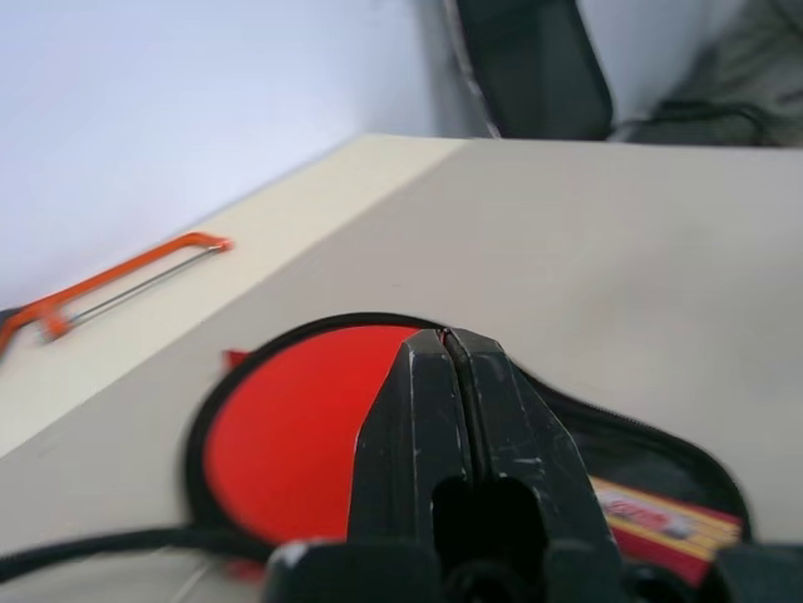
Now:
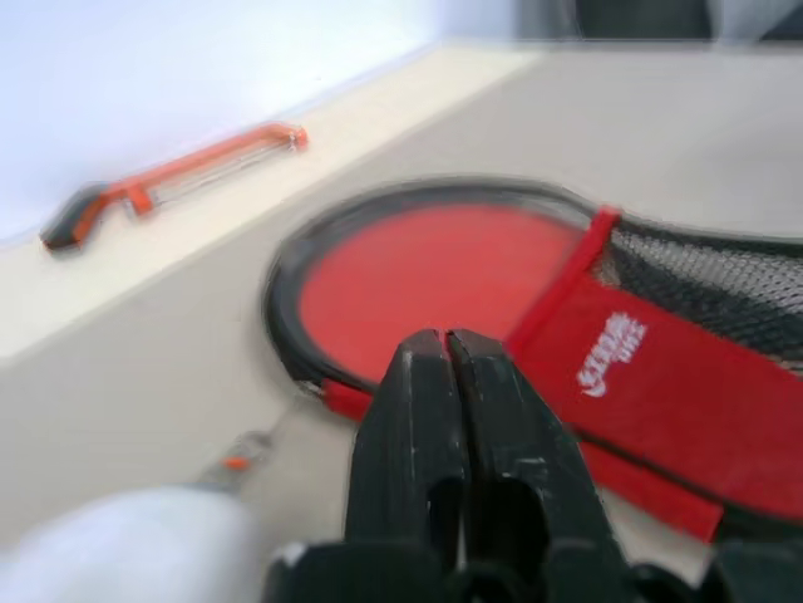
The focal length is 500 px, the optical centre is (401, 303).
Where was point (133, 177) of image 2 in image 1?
[48, 297]
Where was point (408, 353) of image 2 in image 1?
on the gripper
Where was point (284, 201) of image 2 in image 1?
[203, 318]
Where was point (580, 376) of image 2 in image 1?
hidden
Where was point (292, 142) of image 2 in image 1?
[214, 251]
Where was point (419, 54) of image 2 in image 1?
[339, 150]
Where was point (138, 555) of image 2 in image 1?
out of view
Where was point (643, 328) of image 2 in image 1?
hidden
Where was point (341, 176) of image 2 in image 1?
[261, 288]
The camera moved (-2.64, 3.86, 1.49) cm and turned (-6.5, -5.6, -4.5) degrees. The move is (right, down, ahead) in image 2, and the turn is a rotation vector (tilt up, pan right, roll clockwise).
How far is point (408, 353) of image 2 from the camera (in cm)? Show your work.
In image 1: it moves with the camera, so can't triangulate
Depth by eye ≈ 8.0 cm
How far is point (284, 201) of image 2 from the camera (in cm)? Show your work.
In image 1: (203, 318)
Lens distortion: small
With the camera's turn undone = (203, 318) rotated by (6.5, 5.6, 4.5) degrees = (258, 248)
Parallax in y = 248 - 201 = 47 px
Pixels from centre = 248 - 303 = -55 px
Depth = (focal length × move down - pixels from centre × move ahead) / parallax = (500 × 3.86 - (-55) × 1.49) / 47 = (1930 - (-81.95)) / 47 = 2011.95 / 47 = 42.8 cm
